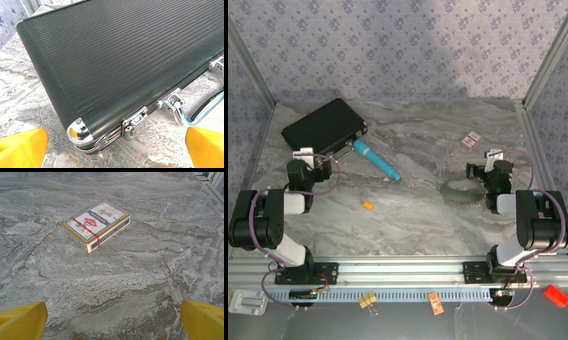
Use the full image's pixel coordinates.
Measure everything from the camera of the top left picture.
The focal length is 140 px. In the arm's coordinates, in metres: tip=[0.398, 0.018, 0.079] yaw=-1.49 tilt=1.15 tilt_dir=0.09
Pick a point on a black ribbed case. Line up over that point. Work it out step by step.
Black ribbed case: at (115, 59)
Going straight down, the gripper lands at: (117, 157)
Error right in the picture ≈ 0.000 m
Error up in the picture ≈ 0.073 m
Picture right, in the arm's axes = (cos(yaw), sin(yaw)) = (cos(-1.49), sin(-1.49)) = (0.081, -0.997)
Picture up, in the arm's axes = (-sin(yaw), cos(yaw)) = (0.997, 0.081)
Move = error right × picture right + error up × picture up = 0.000 × (0.081, -0.997) + 0.073 × (0.997, 0.081) = (0.073, 0.006) m
Target = tip + move = (0.398, 0.018) + (0.073, 0.006) = (0.471, 0.024) m
Distance to move = √(0.073² + 0.006²) = 0.073 m
Lined up to begin with (within 0.02 m)? 0.073 ≥ 0.02, so no
